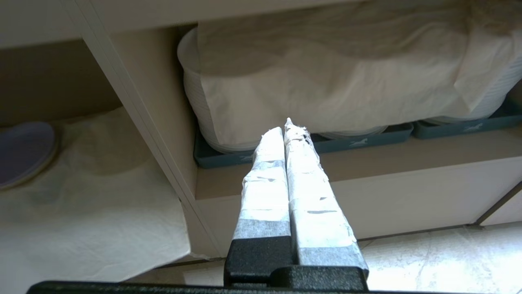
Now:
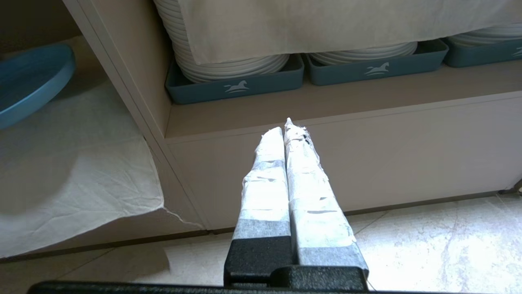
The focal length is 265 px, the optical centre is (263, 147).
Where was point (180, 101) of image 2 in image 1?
[205, 166]
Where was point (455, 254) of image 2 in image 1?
[426, 279]
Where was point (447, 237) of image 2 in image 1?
[420, 263]
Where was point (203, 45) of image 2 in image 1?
[224, 131]
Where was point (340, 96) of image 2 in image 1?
[330, 166]
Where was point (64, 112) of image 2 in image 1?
[117, 184]
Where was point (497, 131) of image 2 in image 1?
[453, 187]
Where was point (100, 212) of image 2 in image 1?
[143, 258]
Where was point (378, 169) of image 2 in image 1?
[362, 215]
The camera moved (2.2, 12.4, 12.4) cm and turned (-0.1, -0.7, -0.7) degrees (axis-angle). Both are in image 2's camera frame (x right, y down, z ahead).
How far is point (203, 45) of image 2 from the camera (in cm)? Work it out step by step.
Same point in image 1: (224, 131)
Lens distortion: small
Corrected for the turn = (224, 131) rotated by (0.1, 0.7, 0.7) degrees = (227, 130)
Parallax in y = 130 - 45 = 85 px
Pixels from centre = 130 - 147 = -17 px
Depth = (focal length * move down - pixels from centre * move ahead) / parallax = (265 * 12.4 - (-17) * 12.4) / 85 = (3286 - (-210.8)) / 85 = 3496.8 / 85 = 41.1 cm
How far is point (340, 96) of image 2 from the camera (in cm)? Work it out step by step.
Same point in image 1: (330, 166)
Lens distortion: small
Corrected for the turn = (330, 166) rotated by (0.1, 0.7, 0.7) degrees = (333, 166)
Parallax in y = 166 - 96 = 70 px
Pixels from centre = 166 - 147 = 19 px
Depth = (focal length * move down - pixels from centre * move ahead) / parallax = (265 * 12.4 - 19 * 12.4) / 70 = (3286 - 235.6) / 70 = 3050.4 / 70 = 43.6 cm
